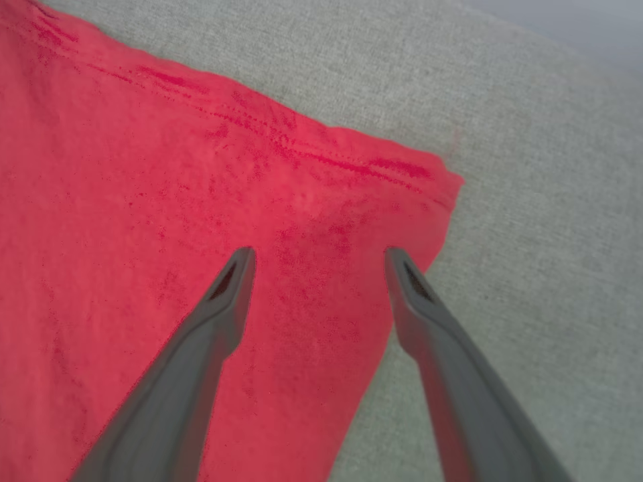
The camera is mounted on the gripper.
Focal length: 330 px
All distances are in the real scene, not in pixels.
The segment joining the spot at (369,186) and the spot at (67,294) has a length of 14.4 cm.
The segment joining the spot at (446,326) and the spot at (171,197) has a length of 12.4 cm.
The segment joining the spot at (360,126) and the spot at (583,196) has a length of 11.4 cm.
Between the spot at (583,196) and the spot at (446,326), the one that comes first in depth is the spot at (446,326).
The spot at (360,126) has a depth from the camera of 15.5 cm.
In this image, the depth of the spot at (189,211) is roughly 14.4 cm.
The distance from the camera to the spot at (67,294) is 14.1 cm.
